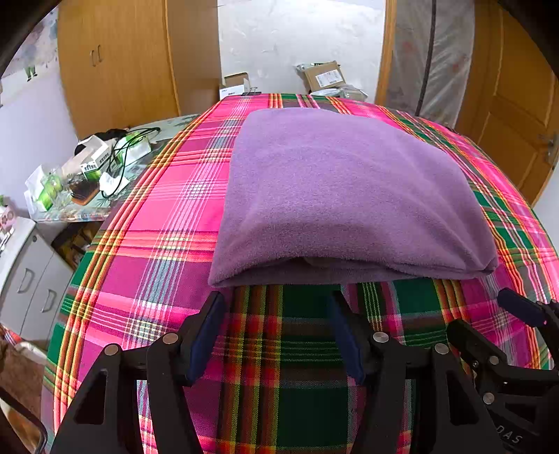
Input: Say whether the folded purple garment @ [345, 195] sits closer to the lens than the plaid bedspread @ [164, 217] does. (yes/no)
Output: yes
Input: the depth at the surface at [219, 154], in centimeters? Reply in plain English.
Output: The distance from the camera to the surface at [219, 154] comes out to 24.2 cm.
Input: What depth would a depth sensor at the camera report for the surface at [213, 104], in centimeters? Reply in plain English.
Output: The scene depth at the surface at [213, 104] is 103.9 cm.
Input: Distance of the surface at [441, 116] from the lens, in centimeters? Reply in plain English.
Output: Relative to the camera, the surface at [441, 116] sits at a depth of 115.9 cm.
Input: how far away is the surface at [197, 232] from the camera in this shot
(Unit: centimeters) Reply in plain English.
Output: In camera coordinates, the surface at [197, 232] has a depth of 16.3 cm.
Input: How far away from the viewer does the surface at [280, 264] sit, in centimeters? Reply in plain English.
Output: The surface at [280, 264] lies at roughly 13.1 cm from the camera.
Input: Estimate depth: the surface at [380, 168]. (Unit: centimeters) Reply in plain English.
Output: Seen from the camera, the surface at [380, 168] lies at a depth of 13.2 cm.
